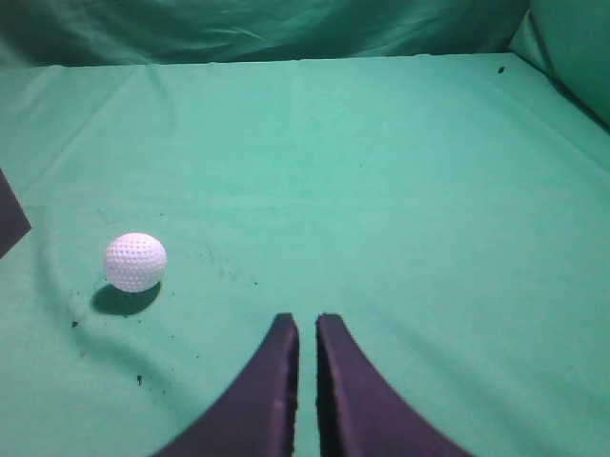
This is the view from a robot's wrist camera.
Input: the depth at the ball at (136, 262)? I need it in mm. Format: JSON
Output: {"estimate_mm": 298}
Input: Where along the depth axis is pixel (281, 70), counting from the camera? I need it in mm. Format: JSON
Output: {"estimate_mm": 648}
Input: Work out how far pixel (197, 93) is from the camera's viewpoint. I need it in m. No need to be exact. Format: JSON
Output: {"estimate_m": 0.60}
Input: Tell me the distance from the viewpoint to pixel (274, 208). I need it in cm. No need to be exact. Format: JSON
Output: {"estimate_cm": 39}
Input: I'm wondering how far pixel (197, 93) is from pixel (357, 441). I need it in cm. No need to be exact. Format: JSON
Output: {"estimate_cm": 58}
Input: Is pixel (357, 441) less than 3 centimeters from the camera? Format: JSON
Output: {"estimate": false}
